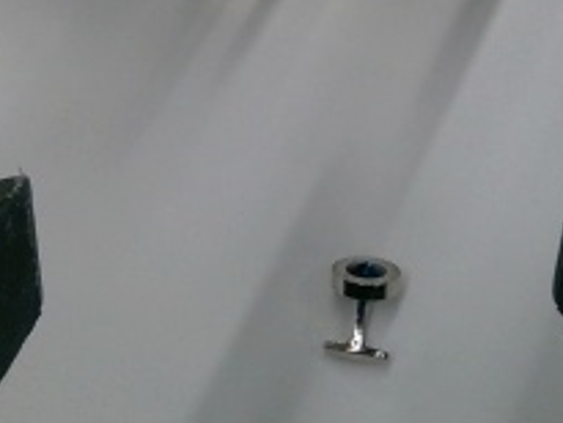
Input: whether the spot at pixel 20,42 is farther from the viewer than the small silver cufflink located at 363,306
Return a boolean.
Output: True
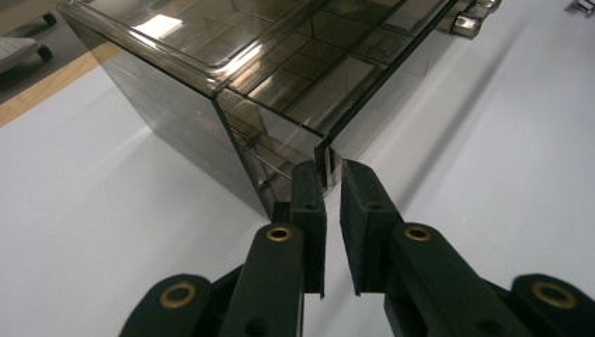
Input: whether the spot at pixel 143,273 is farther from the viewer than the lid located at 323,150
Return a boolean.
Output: True
